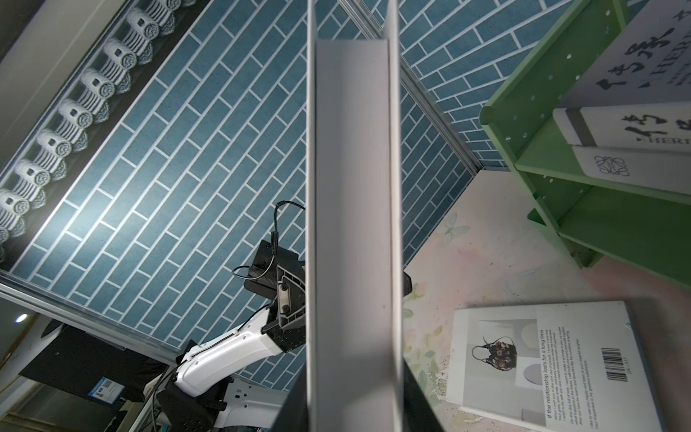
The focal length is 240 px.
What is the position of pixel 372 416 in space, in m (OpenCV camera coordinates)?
(0.006, 0.048, 0.066)

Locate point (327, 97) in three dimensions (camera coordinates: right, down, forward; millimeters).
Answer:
(-7, -34, 69)

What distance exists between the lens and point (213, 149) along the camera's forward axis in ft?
2.058

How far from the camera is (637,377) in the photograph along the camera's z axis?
301 millimetres

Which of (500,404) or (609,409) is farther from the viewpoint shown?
(500,404)

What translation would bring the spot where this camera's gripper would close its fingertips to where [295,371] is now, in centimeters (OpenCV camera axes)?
(-19.4, 42.2, 75.3)

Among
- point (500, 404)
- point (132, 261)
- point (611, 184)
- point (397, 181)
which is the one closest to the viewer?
point (397, 181)

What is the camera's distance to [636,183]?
20.7 centimetres

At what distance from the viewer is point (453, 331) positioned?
51.4cm

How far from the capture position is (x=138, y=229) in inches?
24.46

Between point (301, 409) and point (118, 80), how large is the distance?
78.1 centimetres

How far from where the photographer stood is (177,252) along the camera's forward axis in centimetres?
65.9

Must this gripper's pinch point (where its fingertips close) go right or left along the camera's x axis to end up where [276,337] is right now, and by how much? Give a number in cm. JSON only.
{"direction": "left", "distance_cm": 10.7}

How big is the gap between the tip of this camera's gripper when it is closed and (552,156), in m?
0.334

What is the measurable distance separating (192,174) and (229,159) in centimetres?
9.7

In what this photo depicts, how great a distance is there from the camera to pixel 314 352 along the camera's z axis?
64 millimetres

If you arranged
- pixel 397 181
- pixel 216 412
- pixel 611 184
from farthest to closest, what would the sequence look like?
pixel 216 412 > pixel 611 184 > pixel 397 181

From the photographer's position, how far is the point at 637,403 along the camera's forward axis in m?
0.289

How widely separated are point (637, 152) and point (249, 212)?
2.332ft

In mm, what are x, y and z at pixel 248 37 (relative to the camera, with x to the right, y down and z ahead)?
(-252, -431, 596)

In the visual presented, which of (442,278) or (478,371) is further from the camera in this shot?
(442,278)

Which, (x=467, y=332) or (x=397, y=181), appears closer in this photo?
(x=397, y=181)

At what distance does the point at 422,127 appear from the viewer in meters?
0.780

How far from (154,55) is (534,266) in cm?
93.9

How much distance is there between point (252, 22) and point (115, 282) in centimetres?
70.8

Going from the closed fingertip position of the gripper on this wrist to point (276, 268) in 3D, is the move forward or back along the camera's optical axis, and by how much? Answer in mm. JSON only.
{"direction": "forward", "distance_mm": 227}

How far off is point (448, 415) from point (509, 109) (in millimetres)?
508
